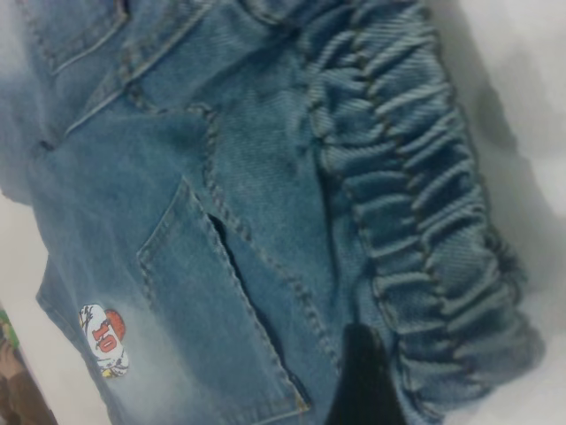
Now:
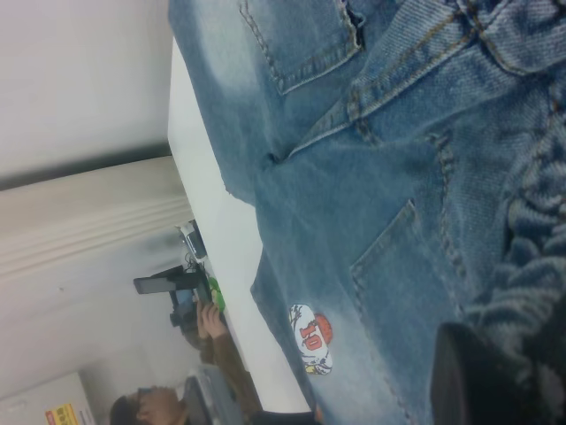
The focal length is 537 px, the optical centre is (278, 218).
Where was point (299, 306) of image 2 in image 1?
[89, 307]
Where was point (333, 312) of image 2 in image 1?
[125, 305]
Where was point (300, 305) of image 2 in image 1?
[90, 306]
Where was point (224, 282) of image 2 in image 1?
[8, 303]
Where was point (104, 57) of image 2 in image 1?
out of view
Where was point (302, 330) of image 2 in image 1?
[94, 333]
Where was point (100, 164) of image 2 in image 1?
out of view
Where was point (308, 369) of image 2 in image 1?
[104, 373]
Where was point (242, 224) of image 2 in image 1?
[24, 231]
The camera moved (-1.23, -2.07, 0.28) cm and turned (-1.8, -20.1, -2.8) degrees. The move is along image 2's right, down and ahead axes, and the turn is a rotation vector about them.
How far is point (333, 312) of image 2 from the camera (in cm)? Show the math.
In image 1: (125, 305)
Lens distortion: small
Corrected for the turn = (125, 305) rotated by (1.8, 20.1, 2.8) degrees = (314, 282)
Disparity in y = 282 - 312 = -30 px
Pixels from centre = 282 - 218 = 64 px
Depth = (focal length × move down - pixels from centre × move ahead) / disparity = (537 × (-2.07) - 64 × 0.28) / (-30) = (-1111.59 - 17.92) / (-30) = -1129.51 / (-30) = 37.7 cm
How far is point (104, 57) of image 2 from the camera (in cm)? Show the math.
In image 1: out of view, so can't triangulate
Estimated depth ≈ 73.0 cm
